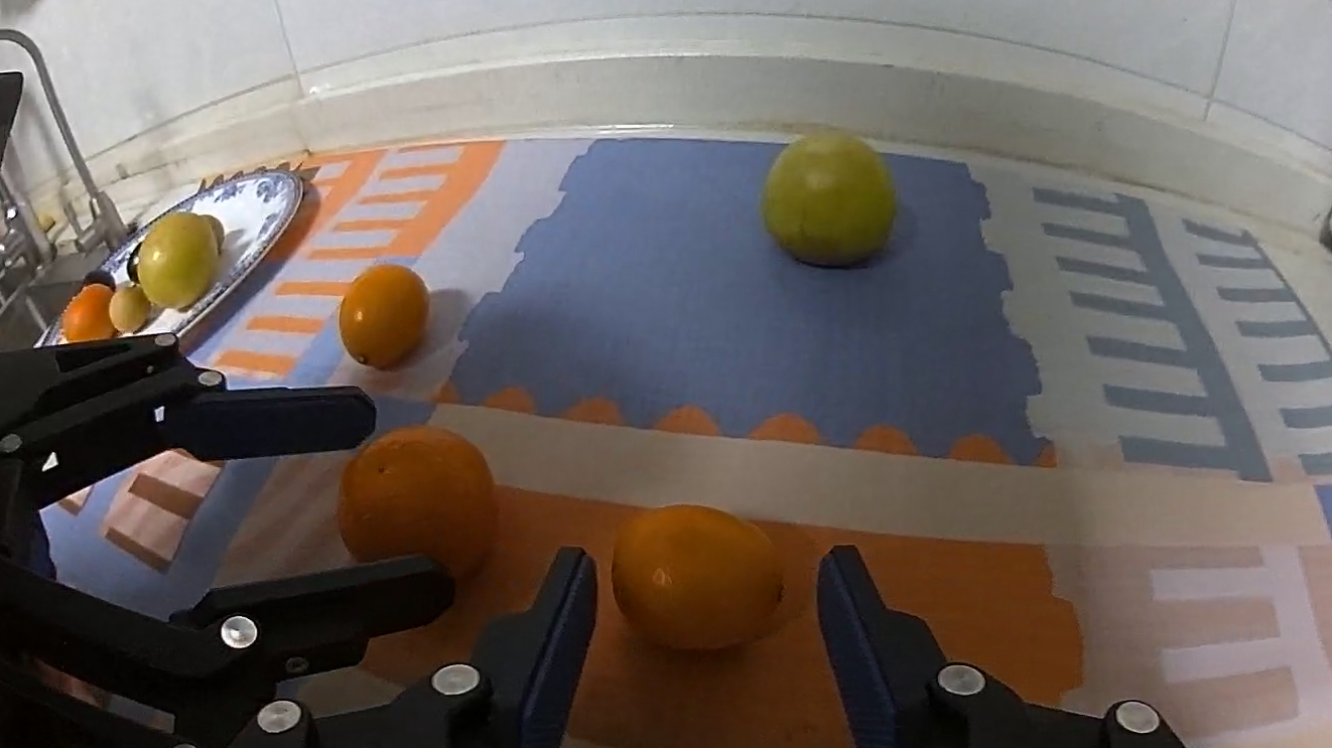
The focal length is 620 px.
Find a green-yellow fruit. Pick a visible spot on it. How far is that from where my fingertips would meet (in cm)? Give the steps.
Where the fingertips would meet: at (712, 565), depth ≈ 12.9 cm
Green-yellow fruit: at (828, 203), depth ≈ 19.7 cm
Ahead = object depth - fingertip depth = 19.7 - 12.9 = 6.8 cm
Right of the fingertips ≈ 3.9 cm
Down from the fingertips ≈ -10.0 cm
Total distance = √(ahead² + right² + down²) = √(6.8² + 3.9² + (-10.0)²) = 12.7 cm
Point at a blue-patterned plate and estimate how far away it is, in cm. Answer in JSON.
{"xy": [252, 208], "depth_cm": 29.3}
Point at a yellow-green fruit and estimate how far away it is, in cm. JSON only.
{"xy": [179, 254], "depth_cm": 21.5}
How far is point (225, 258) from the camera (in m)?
0.261
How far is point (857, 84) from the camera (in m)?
0.279
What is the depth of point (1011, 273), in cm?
21.6
